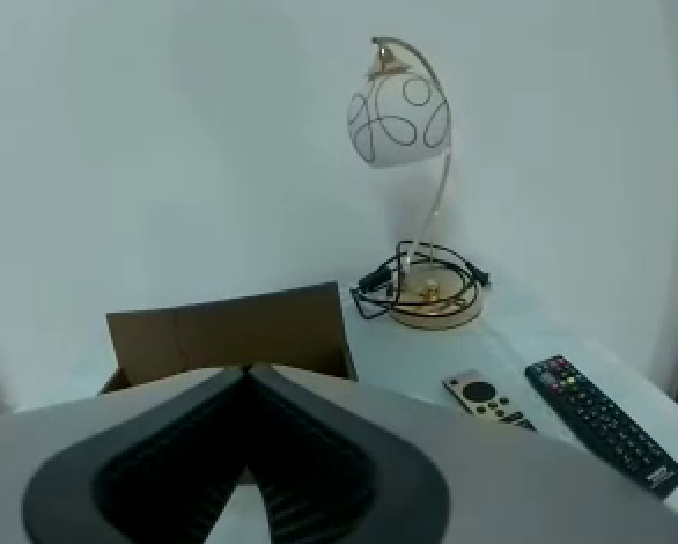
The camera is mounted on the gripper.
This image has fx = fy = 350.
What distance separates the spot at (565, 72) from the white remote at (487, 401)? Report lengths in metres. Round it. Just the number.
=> 0.66
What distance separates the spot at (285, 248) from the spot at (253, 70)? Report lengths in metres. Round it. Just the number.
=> 0.35
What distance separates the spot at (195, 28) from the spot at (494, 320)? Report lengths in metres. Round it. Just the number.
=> 0.71
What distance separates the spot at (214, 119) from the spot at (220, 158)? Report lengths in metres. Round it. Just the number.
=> 0.08
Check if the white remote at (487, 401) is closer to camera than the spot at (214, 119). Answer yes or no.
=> Yes.
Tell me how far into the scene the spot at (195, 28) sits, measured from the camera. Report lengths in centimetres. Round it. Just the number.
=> 51
